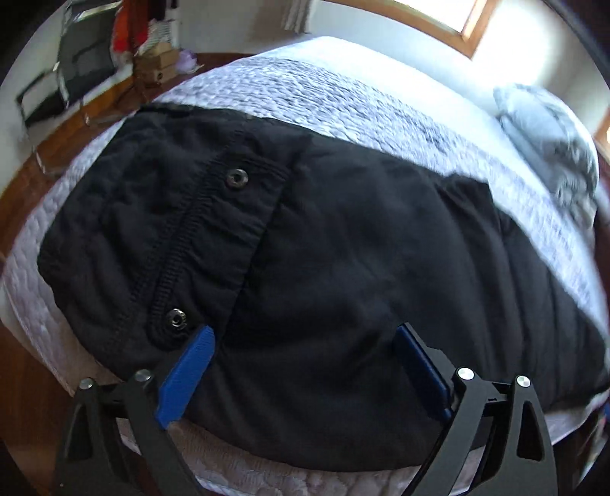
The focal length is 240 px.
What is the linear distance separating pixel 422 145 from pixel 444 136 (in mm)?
210

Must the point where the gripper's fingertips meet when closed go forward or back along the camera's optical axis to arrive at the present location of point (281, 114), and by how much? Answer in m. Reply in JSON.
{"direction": "forward", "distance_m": 0.206}

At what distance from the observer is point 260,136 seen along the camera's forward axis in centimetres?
19.0

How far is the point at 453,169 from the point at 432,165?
82 millimetres

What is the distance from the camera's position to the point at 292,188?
170 millimetres

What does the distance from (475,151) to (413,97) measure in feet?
1.122

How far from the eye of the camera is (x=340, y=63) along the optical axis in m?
0.711

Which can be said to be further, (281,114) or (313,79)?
(313,79)

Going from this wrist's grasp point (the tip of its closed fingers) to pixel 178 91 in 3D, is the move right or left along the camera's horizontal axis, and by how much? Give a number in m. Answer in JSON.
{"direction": "left", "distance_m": 0.241}

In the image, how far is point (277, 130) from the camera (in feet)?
0.651

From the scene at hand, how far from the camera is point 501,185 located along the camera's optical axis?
492 mm

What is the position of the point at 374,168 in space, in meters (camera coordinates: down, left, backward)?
(-0.086, -0.065, -0.200)

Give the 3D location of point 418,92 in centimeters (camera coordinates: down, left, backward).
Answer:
(-75.3, -51.2, -77.1)

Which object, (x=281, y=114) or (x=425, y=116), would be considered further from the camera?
(x=425, y=116)

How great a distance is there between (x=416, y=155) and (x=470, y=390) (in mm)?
425

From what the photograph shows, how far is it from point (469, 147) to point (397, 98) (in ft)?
0.943

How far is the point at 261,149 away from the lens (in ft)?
0.603

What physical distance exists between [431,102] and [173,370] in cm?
115.7

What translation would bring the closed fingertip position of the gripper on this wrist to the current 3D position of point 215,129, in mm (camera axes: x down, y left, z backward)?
(-158, 84, -57)

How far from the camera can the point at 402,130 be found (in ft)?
1.399

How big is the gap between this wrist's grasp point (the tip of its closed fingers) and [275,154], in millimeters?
137

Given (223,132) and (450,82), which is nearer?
(223,132)

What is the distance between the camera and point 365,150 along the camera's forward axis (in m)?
0.216

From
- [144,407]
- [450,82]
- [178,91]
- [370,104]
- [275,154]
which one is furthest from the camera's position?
[450,82]

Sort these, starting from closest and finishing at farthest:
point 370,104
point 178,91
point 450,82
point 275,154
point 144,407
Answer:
point 144,407 < point 275,154 < point 178,91 < point 370,104 < point 450,82

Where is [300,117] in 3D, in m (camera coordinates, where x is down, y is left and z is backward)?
(-0.238, 0.007, -0.343)

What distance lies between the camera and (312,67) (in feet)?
1.833
